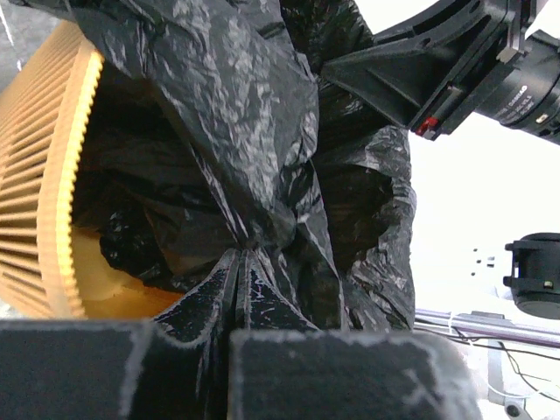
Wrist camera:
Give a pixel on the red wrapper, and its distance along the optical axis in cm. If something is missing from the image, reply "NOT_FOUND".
NOT_FOUND
Between pixel 527,143 and pixel 346,64, what's the distance in cm? A rough figure will do.
57cm
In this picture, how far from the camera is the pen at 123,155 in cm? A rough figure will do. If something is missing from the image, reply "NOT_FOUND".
NOT_FOUND
At which pixel can you see the bag, and how far away, in cm? If something is missing from the image, reply "NOT_FOUND".
237,131, 12cm
